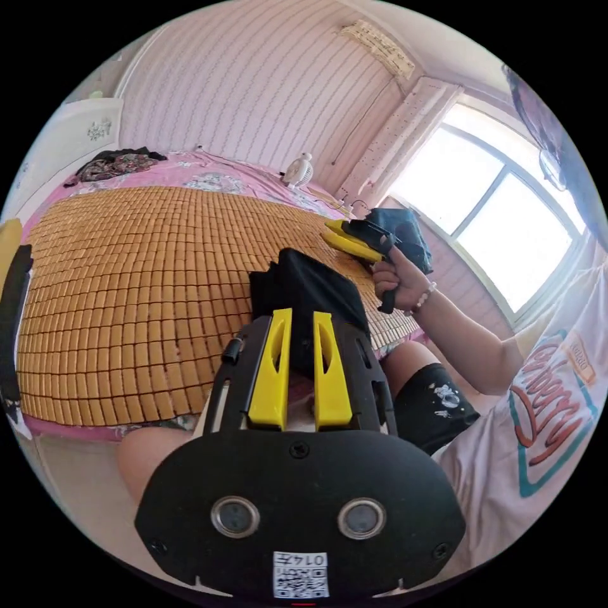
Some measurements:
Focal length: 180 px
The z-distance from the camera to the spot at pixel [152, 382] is 16.9 cm.
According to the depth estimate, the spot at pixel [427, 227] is 134.3 cm from the camera.
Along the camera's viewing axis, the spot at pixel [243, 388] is 6.8 cm out.
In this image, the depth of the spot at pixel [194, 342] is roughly 23.5 cm.
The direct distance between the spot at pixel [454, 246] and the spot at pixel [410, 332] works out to 132.6 cm.
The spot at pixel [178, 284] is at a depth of 27.5 cm.
